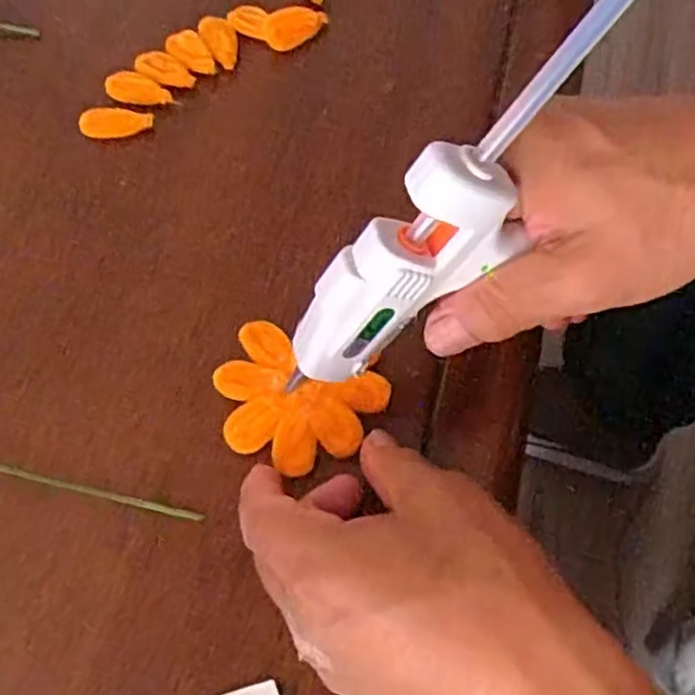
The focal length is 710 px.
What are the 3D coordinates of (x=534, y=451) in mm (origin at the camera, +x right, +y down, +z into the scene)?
(199, 110, 750)

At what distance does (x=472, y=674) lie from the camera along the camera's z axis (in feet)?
0.71

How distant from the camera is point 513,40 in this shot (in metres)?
0.50

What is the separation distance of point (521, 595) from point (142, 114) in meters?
0.33

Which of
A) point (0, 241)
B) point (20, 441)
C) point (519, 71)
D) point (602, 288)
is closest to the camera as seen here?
point (602, 288)

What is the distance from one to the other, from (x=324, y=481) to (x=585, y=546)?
1.695 feet

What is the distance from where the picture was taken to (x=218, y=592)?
1.008ft

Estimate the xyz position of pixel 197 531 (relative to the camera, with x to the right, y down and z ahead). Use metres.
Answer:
(-0.067, 0.082, 0.316)

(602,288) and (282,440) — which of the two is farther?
(282,440)

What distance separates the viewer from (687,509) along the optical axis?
2.327 feet

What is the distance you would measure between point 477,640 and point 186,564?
0.15 meters

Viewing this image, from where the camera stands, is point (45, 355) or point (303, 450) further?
point (45, 355)

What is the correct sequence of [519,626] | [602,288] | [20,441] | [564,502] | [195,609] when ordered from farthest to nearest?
[564,502]
[20,441]
[195,609]
[602,288]
[519,626]

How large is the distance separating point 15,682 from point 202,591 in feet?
0.28

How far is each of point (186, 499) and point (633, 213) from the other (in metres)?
0.22

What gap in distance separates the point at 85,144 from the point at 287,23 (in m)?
0.14

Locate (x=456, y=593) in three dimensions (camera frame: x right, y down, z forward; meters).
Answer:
(0.034, 0.076, 0.219)

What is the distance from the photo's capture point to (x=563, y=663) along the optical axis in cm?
20.8

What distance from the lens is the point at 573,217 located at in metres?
0.25

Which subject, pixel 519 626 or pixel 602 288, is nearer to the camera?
pixel 519 626

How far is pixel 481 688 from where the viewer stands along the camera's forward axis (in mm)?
216

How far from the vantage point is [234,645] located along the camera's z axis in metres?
0.30

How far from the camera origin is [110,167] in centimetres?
39.8
